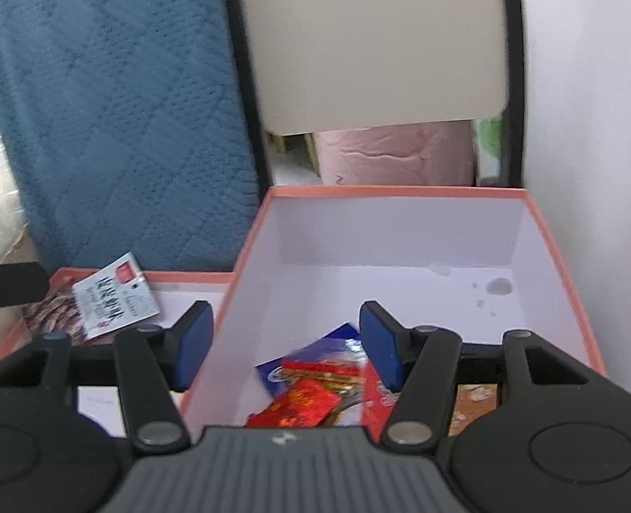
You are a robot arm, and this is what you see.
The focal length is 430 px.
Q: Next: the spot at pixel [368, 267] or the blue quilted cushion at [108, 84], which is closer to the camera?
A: the blue quilted cushion at [108, 84]
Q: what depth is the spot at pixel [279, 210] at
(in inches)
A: 18.9 in
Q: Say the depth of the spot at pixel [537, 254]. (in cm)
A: 39.8 cm
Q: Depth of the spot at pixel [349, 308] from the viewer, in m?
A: 0.482 m
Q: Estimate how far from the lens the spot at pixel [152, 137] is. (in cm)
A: 44.8 cm
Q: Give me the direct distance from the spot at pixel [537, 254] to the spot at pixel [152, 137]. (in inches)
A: 17.5 in
